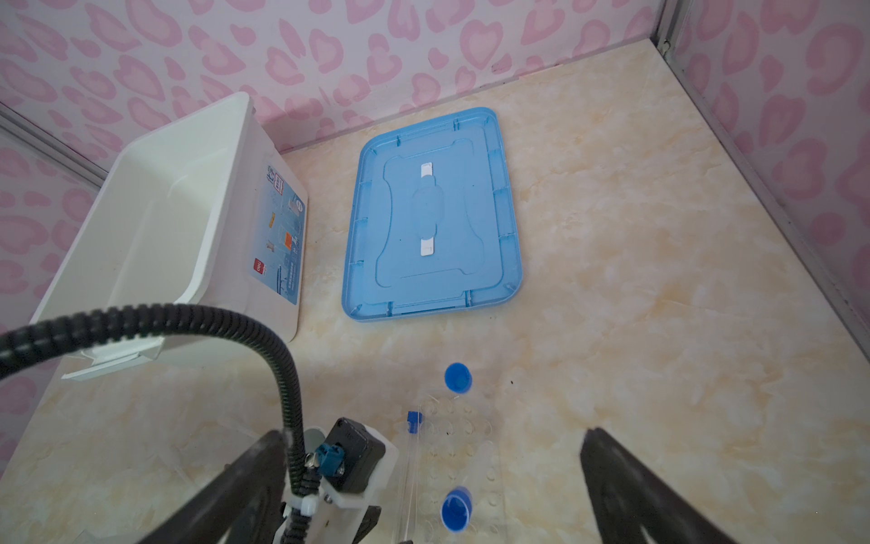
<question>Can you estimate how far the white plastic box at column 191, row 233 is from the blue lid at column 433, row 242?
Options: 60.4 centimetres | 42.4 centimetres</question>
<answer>42.4 centimetres</answer>
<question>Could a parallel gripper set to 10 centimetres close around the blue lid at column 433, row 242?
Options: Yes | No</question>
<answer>No</answer>
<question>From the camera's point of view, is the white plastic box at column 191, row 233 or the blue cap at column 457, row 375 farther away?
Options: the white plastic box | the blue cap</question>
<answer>the white plastic box</answer>
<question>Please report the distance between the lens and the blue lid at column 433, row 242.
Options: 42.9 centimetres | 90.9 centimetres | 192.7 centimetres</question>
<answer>42.9 centimetres</answer>
